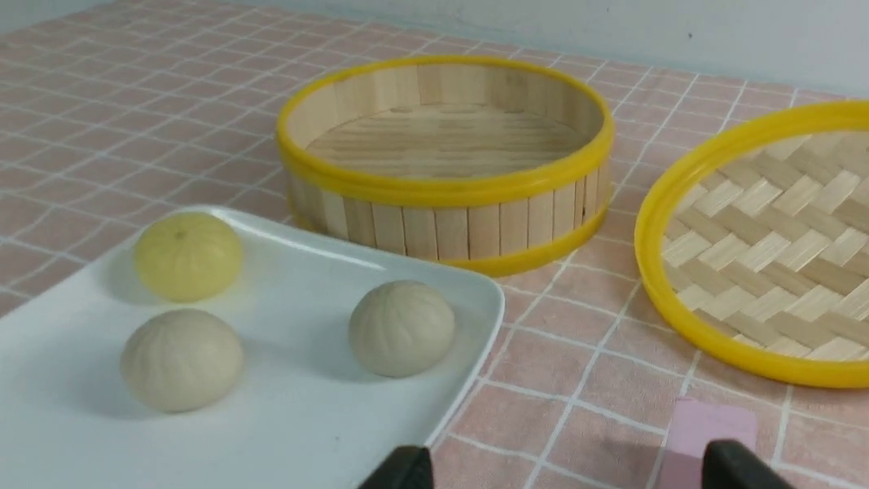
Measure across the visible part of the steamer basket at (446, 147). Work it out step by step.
Physical span ≈ 22.3 cm
Edges: (280, 115), (610, 193)
Span in pixels = √((610 - 280)² + (193 - 115)²) = 339 px
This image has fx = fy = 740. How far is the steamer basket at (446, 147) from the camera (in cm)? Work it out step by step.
Distance = focal length · physical span / span in pixels = 740 · 22.3 / 339 = 48.7 cm
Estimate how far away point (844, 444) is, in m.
0.340
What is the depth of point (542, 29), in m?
0.799
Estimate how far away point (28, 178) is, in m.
0.548
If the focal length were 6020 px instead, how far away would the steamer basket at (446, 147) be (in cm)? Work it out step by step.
Distance = focal length · physical span / span in pixels = 6020 · 22.3 / 339 = 396.0 cm
